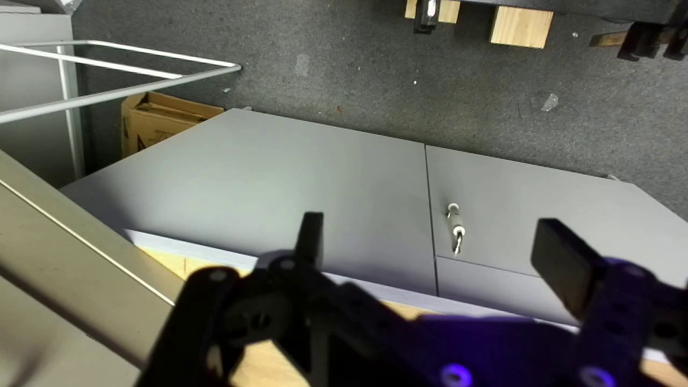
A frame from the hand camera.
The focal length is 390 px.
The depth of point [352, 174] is 32 in.
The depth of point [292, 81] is 52 in.
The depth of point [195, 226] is 22 in.
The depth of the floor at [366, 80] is 51 in.
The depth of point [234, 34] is 51 in.
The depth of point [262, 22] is 50 in.
